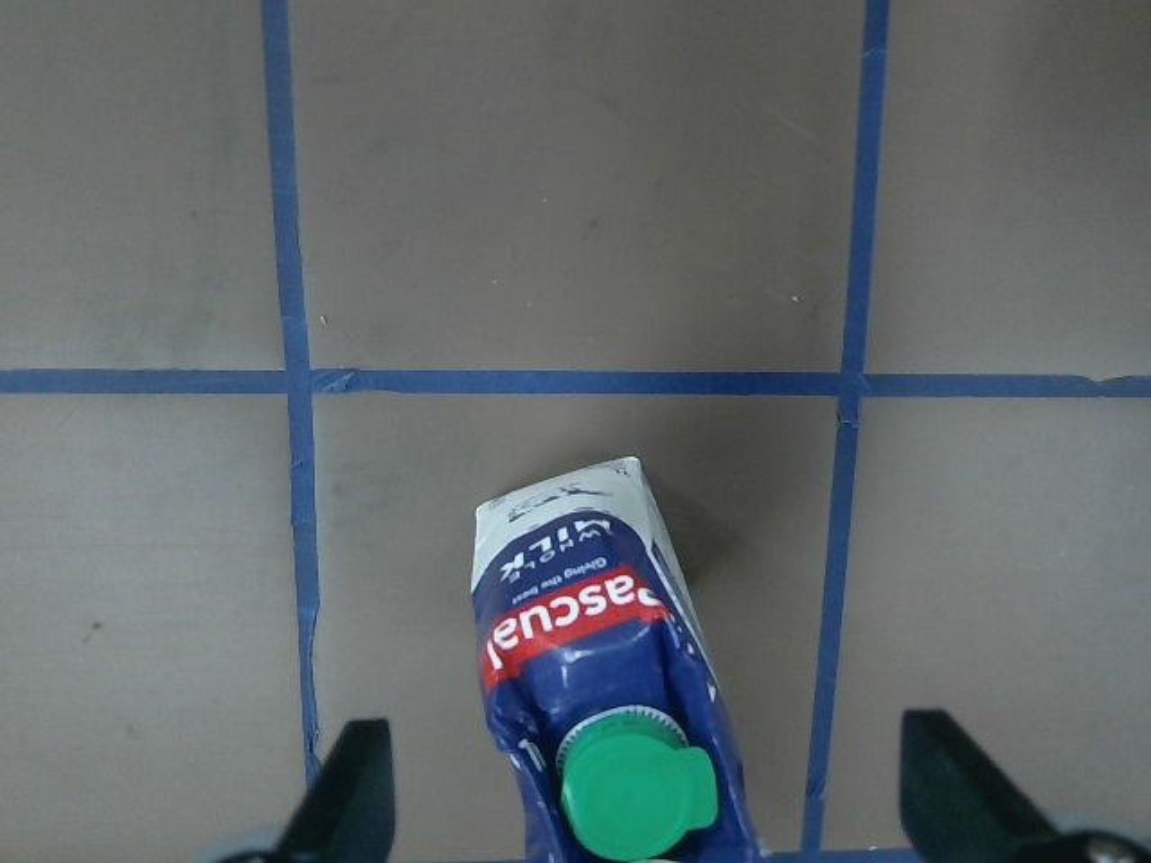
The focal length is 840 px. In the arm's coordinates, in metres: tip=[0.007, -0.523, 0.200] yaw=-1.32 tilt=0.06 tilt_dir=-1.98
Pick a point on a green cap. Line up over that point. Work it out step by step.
Green cap: at (630, 791)
Spot straight below the gripper: (621, 652)
Offset right in the picture ≈ 0.001 m
Offset up in the picture ≈ -0.026 m
Picture right, in the arm's axes = (cos(yaw), sin(yaw)) = (cos(-1.32), sin(-1.32)) = (0.248, -0.969)
Picture up, in the arm's axes = (-sin(yaw), cos(yaw)) = (0.969, 0.248)
Move = offset right · picture right + offset up · picture up = 0.001 · (0.248, -0.969) + (-0.026) · (0.969, 0.248) = (-0.025, -0.007) m
Goal = tip + move = (0.007, -0.523) + (-0.025, -0.007) = (-0.018, -0.530) m
Length of the move = √((-0.025)² + (-0.007)²) = 0.026 m
Lined up before moving (within 0.02 m)? 0.026 ≥ 0.02, so no
